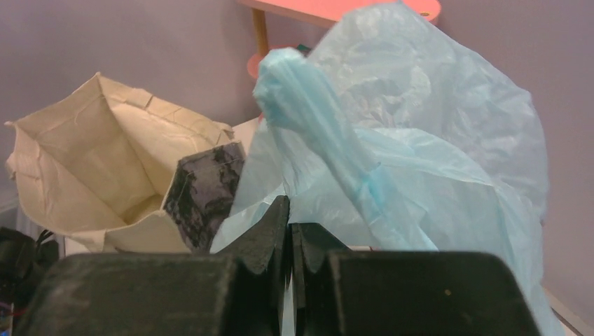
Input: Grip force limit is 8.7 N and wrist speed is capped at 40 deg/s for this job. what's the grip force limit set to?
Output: 8.7 N
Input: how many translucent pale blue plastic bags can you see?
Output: There is one translucent pale blue plastic bag.
Input: What's the depth to the bag located at (420, 140)? In inches, please.
Output: Close to 6.1 inches.
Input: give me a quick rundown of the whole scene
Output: A dark gripper at the bottom of the frame is right up against a crumpled, see-through pale blue plastic bag. A cream, open-topped bag or container sits to the left with a dark grey piece next to it. The background is a plain greyish surface, with part of an orange-pink object at the top.
Input: Where along the depth axis is the point at (382, 107), counting from the camera? In inches, please.
Output: 7.3 inches from the camera.
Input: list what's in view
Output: A translucent pale blue plastic bag, a cream open bag or container with stitched-looking edges, a dark grey patch or flap beside it, an orange-pink surface at the top, and the dark gripper.
Input: 4 inches — is the point at (399, 171) closer than that to the camera?
Output: No
Input: Which one is more distant from the lens: the point at (40, 195) or the point at (574, 251)?
Output: The point at (574, 251).
